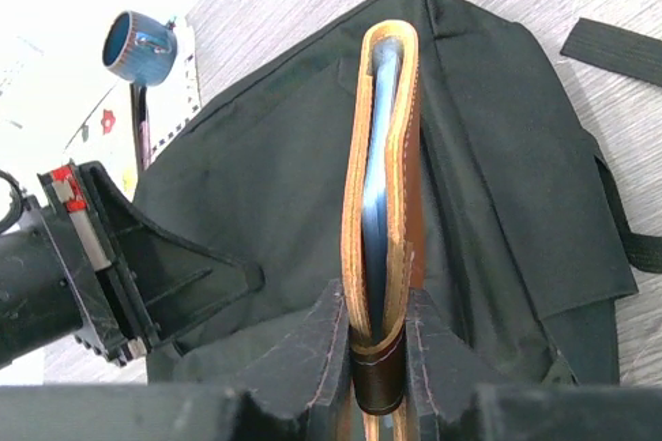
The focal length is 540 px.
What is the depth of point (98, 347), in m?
0.26
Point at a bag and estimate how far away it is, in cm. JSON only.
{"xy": [531, 241], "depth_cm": 26.2}
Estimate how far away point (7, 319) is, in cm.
22.7
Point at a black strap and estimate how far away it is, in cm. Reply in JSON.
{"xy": [625, 52], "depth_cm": 30.9}
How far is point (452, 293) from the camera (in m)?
0.25
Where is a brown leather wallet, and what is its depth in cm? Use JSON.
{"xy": [377, 351], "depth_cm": 11.8}
